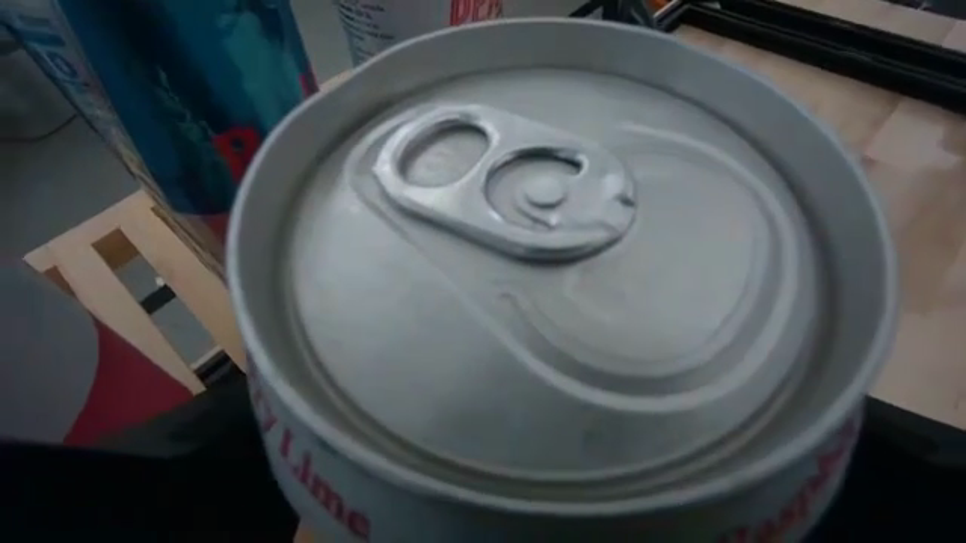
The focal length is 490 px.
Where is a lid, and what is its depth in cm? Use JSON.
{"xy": [554, 300], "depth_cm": 6.8}
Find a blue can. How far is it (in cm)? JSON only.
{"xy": [183, 73], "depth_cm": 9.3}
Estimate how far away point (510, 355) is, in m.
0.064
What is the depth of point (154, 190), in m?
0.119
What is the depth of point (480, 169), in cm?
7.7
